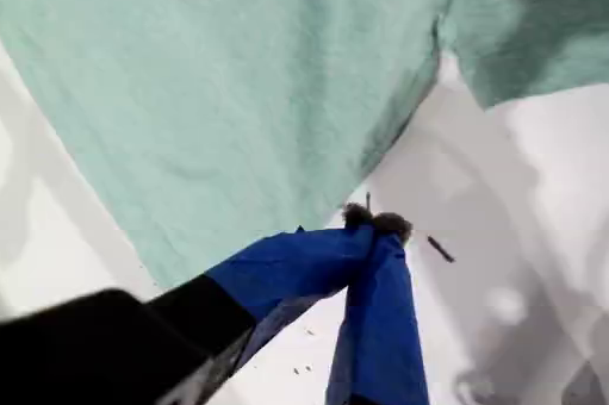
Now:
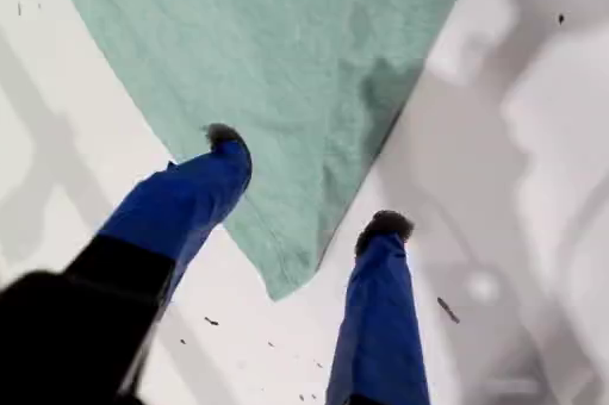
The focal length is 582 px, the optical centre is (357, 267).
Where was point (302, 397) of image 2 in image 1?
[296, 370]
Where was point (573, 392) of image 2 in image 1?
[586, 329]
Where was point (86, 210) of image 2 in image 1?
[65, 199]
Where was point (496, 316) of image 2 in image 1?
[490, 251]
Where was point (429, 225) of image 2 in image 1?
[405, 158]
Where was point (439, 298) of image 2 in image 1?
[429, 238]
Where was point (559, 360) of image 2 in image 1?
[567, 292]
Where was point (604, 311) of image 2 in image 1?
[608, 222]
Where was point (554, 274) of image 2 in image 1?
[548, 190]
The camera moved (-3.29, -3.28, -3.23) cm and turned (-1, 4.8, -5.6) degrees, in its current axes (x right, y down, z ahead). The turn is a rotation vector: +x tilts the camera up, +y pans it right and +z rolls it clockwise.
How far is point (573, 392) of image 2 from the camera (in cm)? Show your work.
Match in image 1: (586, 329)
Lens distortion: small
With the camera's turn undone = (586, 329) rotated by (1, -4.8, 5.6) degrees = (525, 336)
Disparity in y = 336 - 392 = -56 px
Pixels from centre = 336 - 267 = 69 px
Depth = (focal length × move down - pixels from centre × move ahead) / disparity = (582 × (-3.28) - 69 × (-3.23)) / (-56) = (-1908.96 - (-222.87)) / (-56) = -1686.09 / (-56) = 30.1 cm
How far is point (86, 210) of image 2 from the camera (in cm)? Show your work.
Match in image 1: (65, 199)
Lens distortion: small
With the camera's turn undone = (65, 199) rotated by (1, -4.8, 5.6) degrees = (9, 153)
Disparity in x = 9 - 86 = -77 px
Pixels from centre = 9 - 357 = -348 px
Depth = (focal length × move right - pixels from centre × move ahead) / disparity = (582 × (-3.29) - (-348) × (-3.23)) / (-77) = (-1914.78 - 1124.04) / (-77) = -3038.82 / (-77) = 39.5 cm
